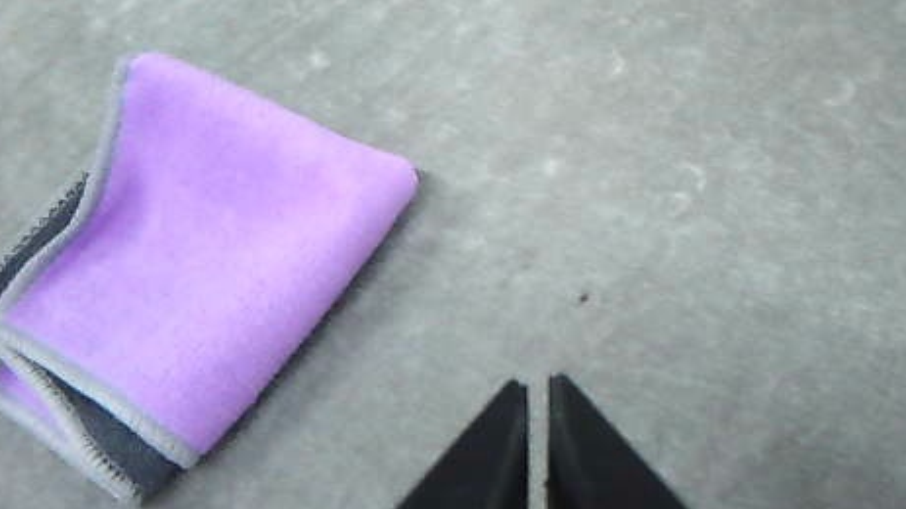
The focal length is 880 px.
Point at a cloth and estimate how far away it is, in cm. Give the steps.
Pixel: (188, 261)
Edges: (47, 445), (284, 109)
Span in pixels = sqrt((284 - 47)^2 + (445 - 109)^2) = 411 px
True span ≈ 13.2 cm
Depth = focal length * true span / span in pixels = 880 * 13.2 / 411 = 28.3 cm
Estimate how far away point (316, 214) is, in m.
0.287
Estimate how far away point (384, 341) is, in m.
0.286
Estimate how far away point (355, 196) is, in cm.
28.8
